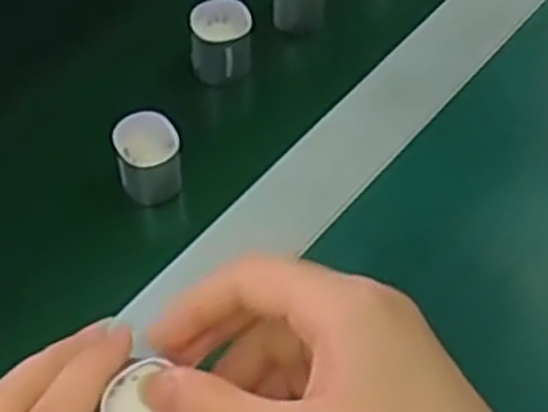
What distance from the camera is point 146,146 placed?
1.307ft

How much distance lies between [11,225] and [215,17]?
0.160m

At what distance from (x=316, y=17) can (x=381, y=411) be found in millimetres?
301

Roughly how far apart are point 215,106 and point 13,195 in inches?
4.90

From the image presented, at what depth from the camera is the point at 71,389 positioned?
244 millimetres

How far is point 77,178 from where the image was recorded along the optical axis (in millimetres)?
486

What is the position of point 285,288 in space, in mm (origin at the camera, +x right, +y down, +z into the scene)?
(3, 24, 247)

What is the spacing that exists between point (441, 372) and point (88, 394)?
0.101 m

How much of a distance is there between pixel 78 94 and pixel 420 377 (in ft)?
1.110

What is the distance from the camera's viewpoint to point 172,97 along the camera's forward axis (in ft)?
1.643

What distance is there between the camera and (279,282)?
248 mm

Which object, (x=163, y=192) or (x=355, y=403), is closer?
(x=355, y=403)

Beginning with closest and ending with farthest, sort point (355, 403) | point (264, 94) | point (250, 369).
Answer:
point (355, 403) → point (250, 369) → point (264, 94)

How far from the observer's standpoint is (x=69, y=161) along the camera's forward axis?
49.1cm

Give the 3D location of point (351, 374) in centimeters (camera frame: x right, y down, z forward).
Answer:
(2.1, 4.5, 23.0)

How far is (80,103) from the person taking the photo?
0.509 m

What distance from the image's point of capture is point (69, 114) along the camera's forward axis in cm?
50.6

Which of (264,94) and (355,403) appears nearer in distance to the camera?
(355,403)

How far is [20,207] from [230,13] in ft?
0.523

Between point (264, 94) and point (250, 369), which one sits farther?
point (264, 94)

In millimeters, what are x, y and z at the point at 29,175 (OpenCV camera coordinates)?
(-139, -17, 490)

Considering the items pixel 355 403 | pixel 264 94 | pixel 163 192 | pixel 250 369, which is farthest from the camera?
pixel 264 94

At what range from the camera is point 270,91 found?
1.622 ft
